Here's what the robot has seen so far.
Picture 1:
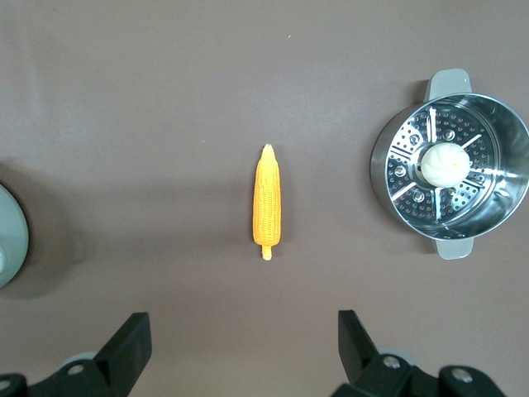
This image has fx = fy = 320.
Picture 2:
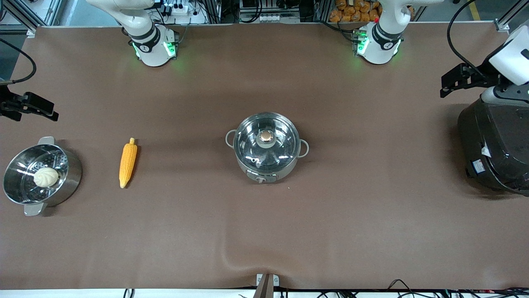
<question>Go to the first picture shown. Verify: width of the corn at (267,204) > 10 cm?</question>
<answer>no</answer>
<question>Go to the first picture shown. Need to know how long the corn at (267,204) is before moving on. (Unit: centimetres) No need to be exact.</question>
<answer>21 cm</answer>
